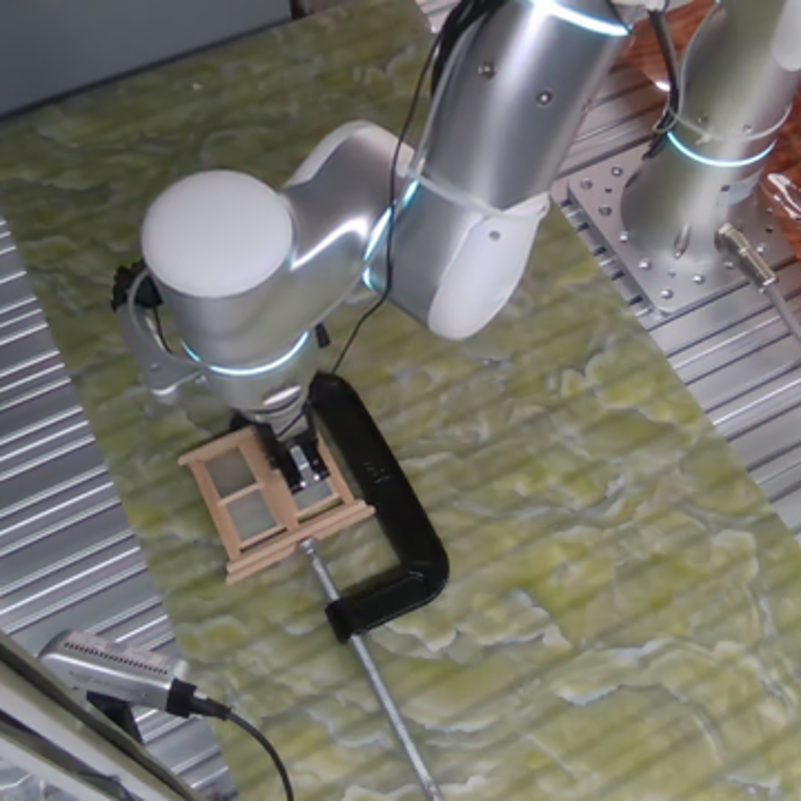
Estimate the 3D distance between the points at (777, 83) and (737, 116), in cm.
5.2
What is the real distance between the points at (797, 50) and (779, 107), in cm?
8.6
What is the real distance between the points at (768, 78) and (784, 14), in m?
0.089
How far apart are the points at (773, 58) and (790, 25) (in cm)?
5.2
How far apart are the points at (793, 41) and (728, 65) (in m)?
0.070
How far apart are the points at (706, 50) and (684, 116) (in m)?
0.083
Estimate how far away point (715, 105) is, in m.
1.021
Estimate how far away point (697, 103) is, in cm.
103.5
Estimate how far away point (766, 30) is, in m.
0.923
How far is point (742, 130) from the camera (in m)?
1.039
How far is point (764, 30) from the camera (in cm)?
92.5
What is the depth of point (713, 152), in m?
1.073
